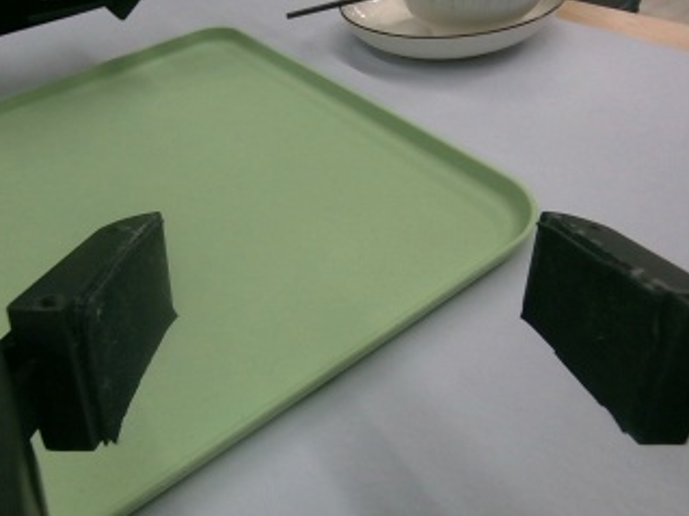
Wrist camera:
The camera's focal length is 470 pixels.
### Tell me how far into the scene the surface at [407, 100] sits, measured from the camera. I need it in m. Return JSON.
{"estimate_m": 0.341}

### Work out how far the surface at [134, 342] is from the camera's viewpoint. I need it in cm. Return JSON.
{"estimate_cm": 8.6}

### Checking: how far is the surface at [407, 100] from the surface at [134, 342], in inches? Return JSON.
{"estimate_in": 11.8}

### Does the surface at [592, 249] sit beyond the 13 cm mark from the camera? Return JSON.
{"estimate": false}

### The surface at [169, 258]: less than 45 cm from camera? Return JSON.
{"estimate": true}

